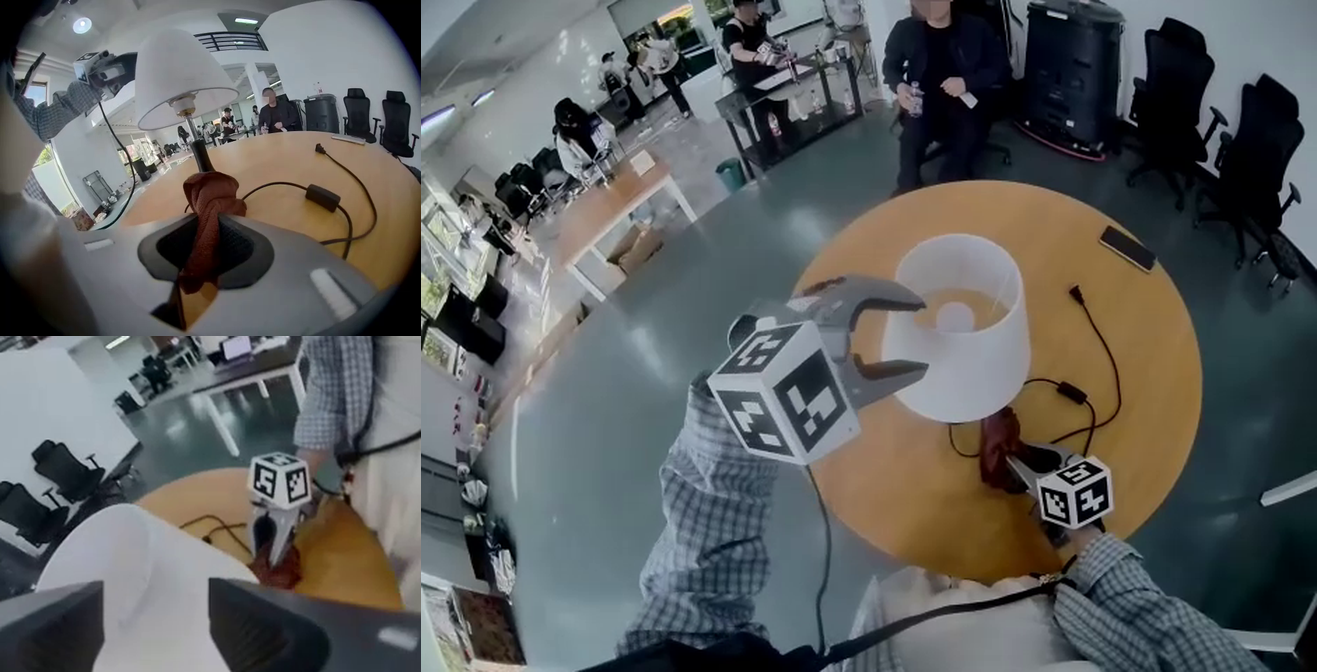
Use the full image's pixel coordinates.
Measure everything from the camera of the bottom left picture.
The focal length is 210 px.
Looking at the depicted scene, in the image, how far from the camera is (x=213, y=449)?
82.42 inches

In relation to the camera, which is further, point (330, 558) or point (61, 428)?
point (61, 428)

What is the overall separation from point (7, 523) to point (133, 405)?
426.5 cm

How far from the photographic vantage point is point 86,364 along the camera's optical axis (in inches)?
135.77

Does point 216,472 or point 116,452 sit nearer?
point 216,472

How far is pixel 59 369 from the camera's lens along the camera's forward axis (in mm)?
1972

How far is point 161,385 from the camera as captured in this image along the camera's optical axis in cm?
504.1

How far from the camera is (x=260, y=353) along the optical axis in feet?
4.244

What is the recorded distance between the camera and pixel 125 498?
2297 millimetres

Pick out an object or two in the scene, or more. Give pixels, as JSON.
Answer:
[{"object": "shade", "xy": [140, 598]}]

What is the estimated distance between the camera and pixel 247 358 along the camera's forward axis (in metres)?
1.335

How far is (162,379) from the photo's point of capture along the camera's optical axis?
16.302 feet

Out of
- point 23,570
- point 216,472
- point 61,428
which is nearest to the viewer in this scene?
point 216,472

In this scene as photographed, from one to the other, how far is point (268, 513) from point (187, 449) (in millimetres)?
2075

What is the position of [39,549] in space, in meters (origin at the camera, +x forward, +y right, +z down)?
(1.833, -1.885, 0.589)

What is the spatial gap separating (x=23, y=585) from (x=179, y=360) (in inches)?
240.63

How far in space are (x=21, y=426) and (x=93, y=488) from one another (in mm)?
1225

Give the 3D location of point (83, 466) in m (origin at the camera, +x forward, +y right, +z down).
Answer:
(2.181, -1.522, -0.444)
